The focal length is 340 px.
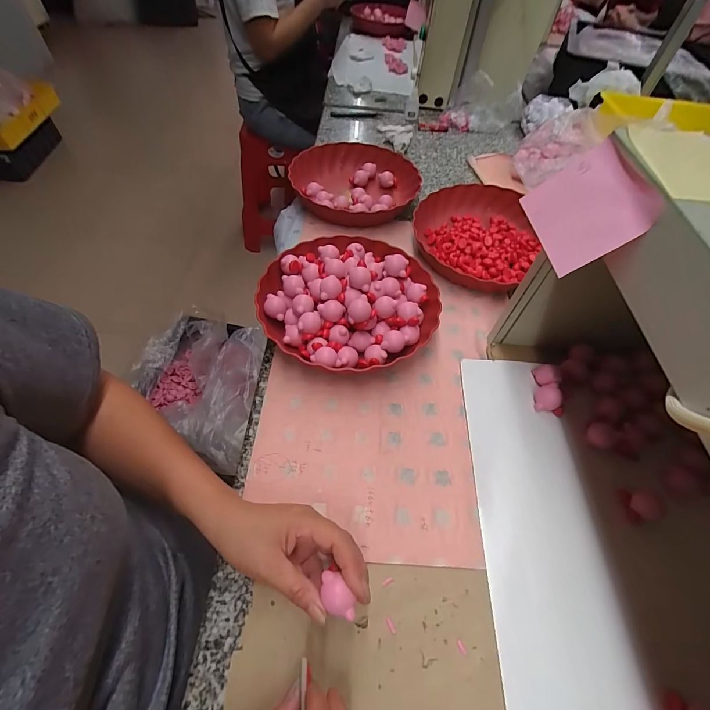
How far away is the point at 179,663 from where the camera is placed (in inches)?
11.46

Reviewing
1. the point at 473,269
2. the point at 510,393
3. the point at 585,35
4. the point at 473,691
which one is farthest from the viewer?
the point at 585,35

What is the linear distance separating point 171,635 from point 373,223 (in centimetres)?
60.0

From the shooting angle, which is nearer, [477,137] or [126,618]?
[126,618]

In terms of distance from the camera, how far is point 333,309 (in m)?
0.45

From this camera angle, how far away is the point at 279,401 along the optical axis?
0.42 m

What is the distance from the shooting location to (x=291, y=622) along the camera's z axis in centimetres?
30.4

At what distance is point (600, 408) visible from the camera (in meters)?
0.40

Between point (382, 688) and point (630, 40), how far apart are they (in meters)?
1.35

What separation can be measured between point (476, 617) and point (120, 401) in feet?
1.31

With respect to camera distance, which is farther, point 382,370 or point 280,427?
point 382,370

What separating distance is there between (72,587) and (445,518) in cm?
30.7

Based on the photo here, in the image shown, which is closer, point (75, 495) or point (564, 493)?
point (75, 495)

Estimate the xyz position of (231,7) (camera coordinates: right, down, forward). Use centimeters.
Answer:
(-51.5, -144.9, 142.5)

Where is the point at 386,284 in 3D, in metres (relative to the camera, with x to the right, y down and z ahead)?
(0.044, -0.098, 0.478)

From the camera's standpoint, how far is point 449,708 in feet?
0.91

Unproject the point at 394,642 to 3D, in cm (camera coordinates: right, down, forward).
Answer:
(3.5, 25.2, 29.9)

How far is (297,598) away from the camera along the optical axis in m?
0.27

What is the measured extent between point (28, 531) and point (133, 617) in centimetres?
11.6

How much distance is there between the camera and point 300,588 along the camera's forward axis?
10.70 inches

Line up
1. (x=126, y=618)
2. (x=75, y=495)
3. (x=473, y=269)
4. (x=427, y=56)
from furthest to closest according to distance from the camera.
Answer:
(x=427, y=56), (x=473, y=269), (x=126, y=618), (x=75, y=495)

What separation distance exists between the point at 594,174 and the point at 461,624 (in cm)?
40.2

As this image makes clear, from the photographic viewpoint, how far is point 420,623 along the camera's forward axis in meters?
0.31
